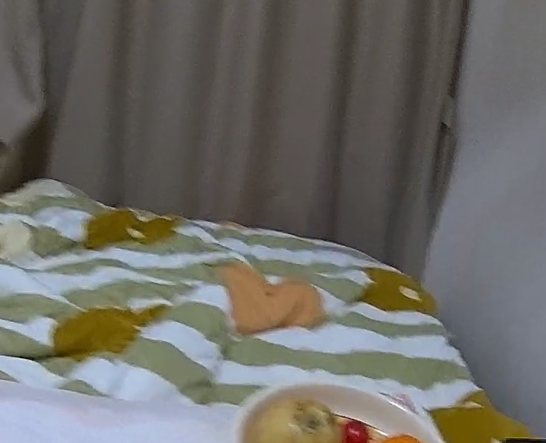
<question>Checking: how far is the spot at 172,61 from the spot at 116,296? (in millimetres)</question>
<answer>726 mm.</answer>
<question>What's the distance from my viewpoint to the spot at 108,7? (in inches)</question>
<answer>52.3 in.</answer>
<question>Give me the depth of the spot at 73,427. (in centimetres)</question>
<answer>41.8 cm.</answer>
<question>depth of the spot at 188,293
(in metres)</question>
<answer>0.987 m.</answer>
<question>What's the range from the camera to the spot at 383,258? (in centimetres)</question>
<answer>170.7 cm.</answer>
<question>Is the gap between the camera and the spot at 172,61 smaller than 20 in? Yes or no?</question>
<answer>No.</answer>
